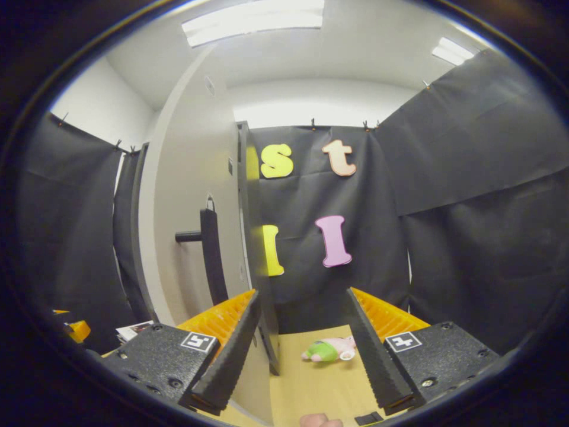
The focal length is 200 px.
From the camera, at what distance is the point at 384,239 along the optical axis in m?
1.005

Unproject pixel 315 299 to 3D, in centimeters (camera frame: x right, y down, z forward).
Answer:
(16.9, 55.8, 97.8)

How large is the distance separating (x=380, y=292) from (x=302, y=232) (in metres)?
0.634

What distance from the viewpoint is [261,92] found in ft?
5.182

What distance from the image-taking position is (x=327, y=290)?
3.227ft

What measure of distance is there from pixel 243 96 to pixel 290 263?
1.800m

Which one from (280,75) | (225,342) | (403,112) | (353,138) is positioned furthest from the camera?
(280,75)

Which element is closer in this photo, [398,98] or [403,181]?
[403,181]

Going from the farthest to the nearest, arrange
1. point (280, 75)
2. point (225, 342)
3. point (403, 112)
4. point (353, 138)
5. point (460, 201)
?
point (280, 75)
point (353, 138)
point (403, 112)
point (460, 201)
point (225, 342)

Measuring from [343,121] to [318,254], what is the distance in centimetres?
116.5

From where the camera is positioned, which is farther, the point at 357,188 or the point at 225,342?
the point at 357,188

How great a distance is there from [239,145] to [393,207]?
965 millimetres

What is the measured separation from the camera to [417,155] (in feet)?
2.677

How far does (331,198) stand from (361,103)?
47.31 inches

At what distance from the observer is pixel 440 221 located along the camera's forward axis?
72.1 centimetres

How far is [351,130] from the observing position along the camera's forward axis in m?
1.235

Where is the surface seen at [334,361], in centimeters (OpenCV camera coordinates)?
(16.5, 61.3, 47.6)

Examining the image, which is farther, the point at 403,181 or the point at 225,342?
the point at 403,181

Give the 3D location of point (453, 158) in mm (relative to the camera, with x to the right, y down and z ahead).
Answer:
(766, -299, 586)

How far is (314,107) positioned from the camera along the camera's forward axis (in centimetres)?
140.8

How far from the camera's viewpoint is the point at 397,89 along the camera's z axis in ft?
4.904

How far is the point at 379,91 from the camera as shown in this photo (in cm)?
147.2

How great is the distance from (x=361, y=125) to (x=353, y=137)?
8.38 inches
